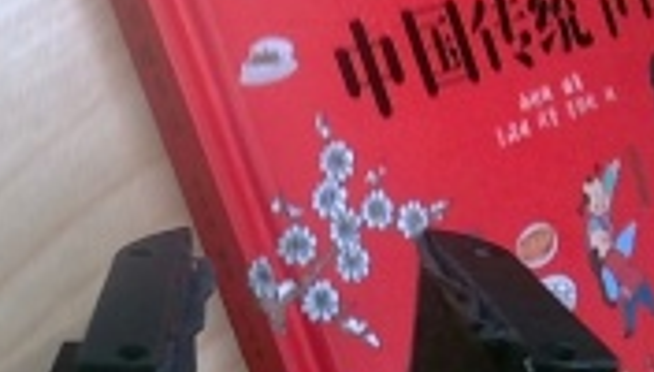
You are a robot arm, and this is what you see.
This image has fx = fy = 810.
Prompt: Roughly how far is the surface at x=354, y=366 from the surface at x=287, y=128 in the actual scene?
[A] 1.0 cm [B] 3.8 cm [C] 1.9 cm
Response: [B] 3.8 cm

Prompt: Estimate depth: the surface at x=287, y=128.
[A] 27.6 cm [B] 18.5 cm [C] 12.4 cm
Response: [C] 12.4 cm

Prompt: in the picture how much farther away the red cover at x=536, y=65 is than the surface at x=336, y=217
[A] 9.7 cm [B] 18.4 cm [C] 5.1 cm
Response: [C] 5.1 cm

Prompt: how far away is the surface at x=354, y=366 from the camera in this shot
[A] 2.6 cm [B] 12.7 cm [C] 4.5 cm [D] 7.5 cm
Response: [B] 12.7 cm

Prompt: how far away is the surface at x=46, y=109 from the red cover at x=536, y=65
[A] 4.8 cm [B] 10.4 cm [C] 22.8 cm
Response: [B] 10.4 cm

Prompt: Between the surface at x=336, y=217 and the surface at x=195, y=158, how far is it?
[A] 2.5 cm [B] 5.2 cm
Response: [A] 2.5 cm

